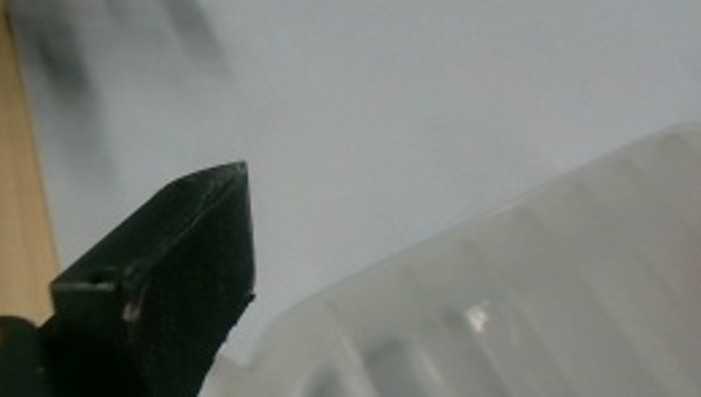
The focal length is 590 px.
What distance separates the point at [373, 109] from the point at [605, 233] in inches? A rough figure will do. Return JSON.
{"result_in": 6}
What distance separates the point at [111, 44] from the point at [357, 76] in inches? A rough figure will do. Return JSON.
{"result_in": 7}
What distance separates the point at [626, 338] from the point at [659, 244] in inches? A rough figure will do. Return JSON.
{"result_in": 2}
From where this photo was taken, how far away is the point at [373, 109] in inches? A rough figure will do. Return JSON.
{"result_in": 13}
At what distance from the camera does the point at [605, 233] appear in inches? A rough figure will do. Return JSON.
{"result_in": 10}
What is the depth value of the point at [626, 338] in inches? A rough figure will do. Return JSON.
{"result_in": 9}
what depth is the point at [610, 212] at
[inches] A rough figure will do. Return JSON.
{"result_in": 10}
